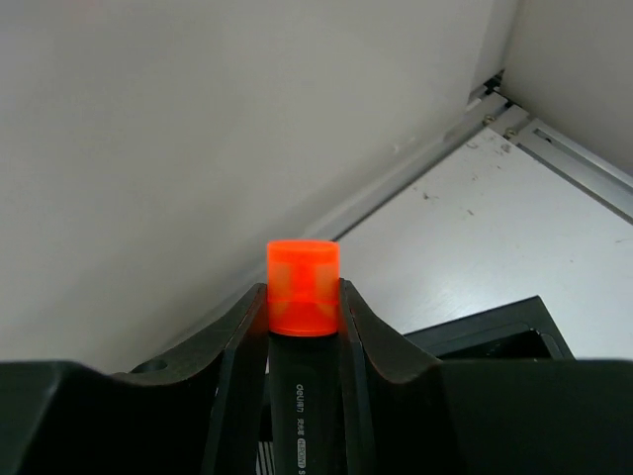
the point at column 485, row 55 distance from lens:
39.5 centimeters
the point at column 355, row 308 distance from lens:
11.3 centimeters
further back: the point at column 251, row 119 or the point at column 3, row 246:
the point at column 251, row 119
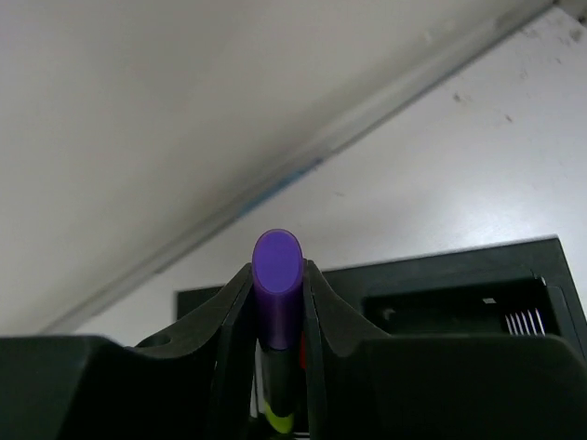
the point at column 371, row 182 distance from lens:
32.3 centimeters
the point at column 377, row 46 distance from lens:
28.5 centimeters
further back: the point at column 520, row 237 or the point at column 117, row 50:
the point at column 520, row 237
